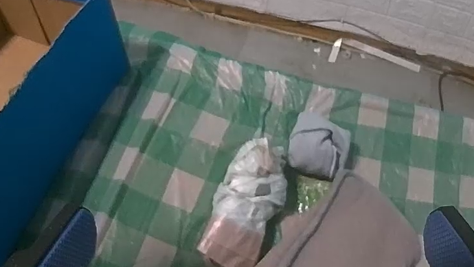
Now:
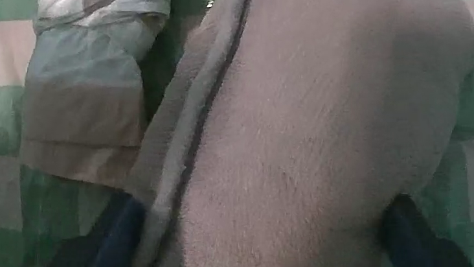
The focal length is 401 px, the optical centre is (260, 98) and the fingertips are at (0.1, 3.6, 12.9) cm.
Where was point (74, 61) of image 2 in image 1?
[242, 214]
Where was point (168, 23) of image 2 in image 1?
[281, 210]
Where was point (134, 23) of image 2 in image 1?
[270, 207]
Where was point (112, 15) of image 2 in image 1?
[264, 200]
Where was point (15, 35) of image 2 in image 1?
[188, 182]
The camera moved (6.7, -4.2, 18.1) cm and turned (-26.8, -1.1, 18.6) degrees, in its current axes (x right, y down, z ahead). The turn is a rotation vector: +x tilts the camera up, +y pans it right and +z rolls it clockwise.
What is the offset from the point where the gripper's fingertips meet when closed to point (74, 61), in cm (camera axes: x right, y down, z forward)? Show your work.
In image 1: (242, 214)
Lens distortion: too large to triangulate
Depth: about 13.4 cm
Right of the camera: about -6.7 cm
Down from the camera: about -1.3 cm
Offset = (right, down, depth) - fingertips = (-6.7, -1.3, 13.4) - (0.1, 3.6, 12.9) = (-6.8, -4.9, 0.5) cm
Between the fingers? no
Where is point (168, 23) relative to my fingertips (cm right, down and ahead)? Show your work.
In image 1: (281, 210)
Lens distortion: small
With the camera's turn undone = (281, 210) rotated by (26.8, 1.1, -18.6) degrees = (292, 8)
Shift in x = 292 - 168 = 124 px
Pixels from centre = 292 - 260 = 32 px
Depth = (focal length * move right - pixels from centre * move ahead) / shift = (401 * 6.7 - 32 * 18.1) / 124 = (2686.7 - 579.2) / 124 = 2107.5 / 124 = 17.0 cm
Right of the camera: about -4.0 cm
Down from the camera: about -3.3 cm
Offset = (right, down, depth) - fingertips = (-4.0, -3.3, 17.0) - (0.1, 3.6, 12.9) = (-4.1, -6.9, 4.1) cm
Between the fingers? no
